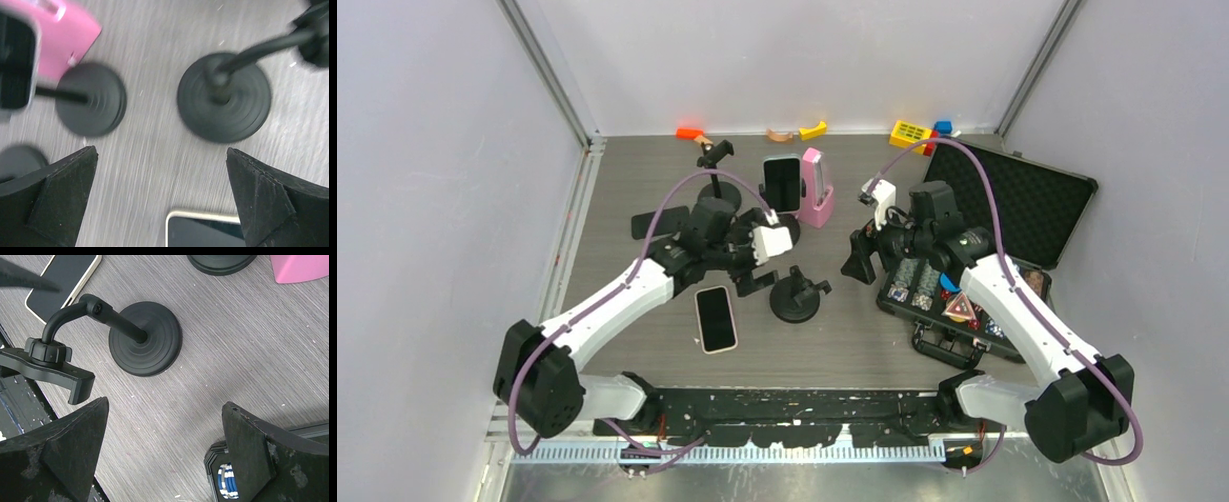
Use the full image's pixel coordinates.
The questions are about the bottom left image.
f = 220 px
### How much do the fingers need to go left or right to get in line with the clamp seen at (44,365)?
left: 9.2 centimetres

### Give the along-axis distance from the fingertip plane to the clamp seen at (44,365).
3.4 centimetres

